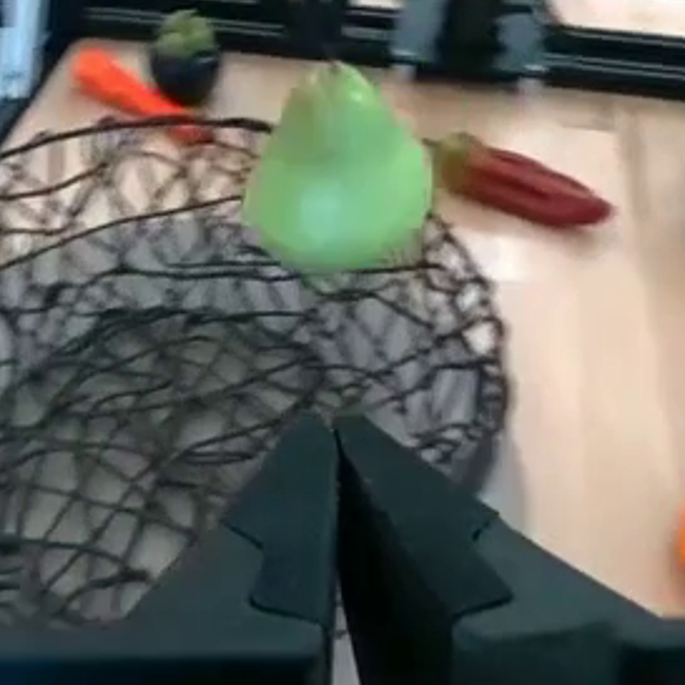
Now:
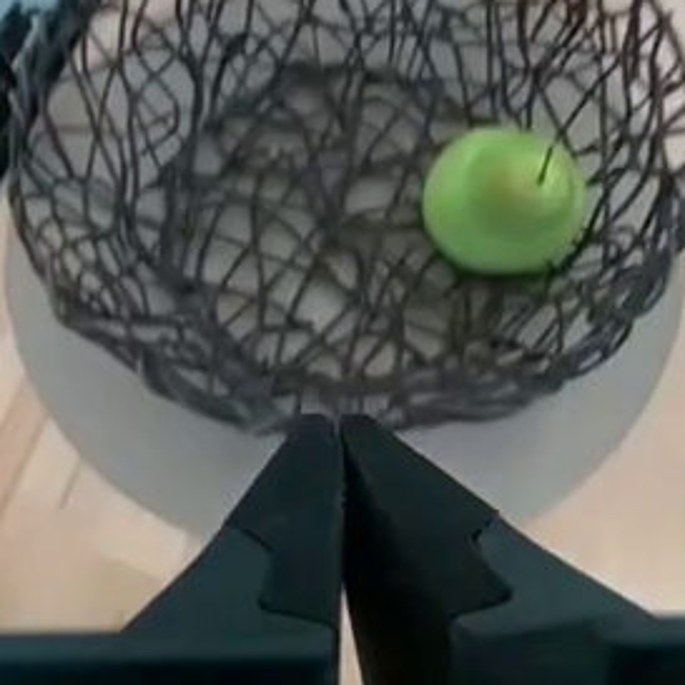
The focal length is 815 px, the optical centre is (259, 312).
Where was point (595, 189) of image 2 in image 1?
[419, 394]
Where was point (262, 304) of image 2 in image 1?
[91, 556]
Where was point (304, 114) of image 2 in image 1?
[127, 358]
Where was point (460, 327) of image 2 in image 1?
hidden
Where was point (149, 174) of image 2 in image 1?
out of view
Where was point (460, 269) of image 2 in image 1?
hidden
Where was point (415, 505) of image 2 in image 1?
on the gripper
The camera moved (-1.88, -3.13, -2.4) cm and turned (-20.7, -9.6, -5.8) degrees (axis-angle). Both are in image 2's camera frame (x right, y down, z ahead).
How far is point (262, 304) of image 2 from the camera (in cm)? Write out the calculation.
Match in image 1: (91, 556)
Lens distortion: small
Without the rotation = (91, 556) rotated by (20.7, 9.6, 5.8) degrees = (227, 242)
Parallax in y = 242 - 304 = -62 px
Pixels from centre = 242 - 312 = -70 px
Depth = (focal length × move down - pixels from centre × move ahead) / parallax = (815 × (-3.13) - (-70) × (-2.4)) / (-62) = (-2550.95 - 168) / (-62) = -2718.95 / (-62) = 43.9 cm
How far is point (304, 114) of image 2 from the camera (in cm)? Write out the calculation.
Match in image 1: (127, 358)
Lens distortion: small
Without the rotation = (127, 358) rotated by (20.7, 9.6, 5.8) degrees = (274, 49)
Parallax in y = 49 - 114 = -65 px
Pixels from centre = 49 - 312 = -263 px
Depth = (focal length × move down - pixels from centre × move ahead) / parallax = (815 × (-3.13) - (-263) × (-2.4)) / (-65) = (-2550.95 - 631.2) / (-65) = -3182.15 / (-65) = 49.0 cm
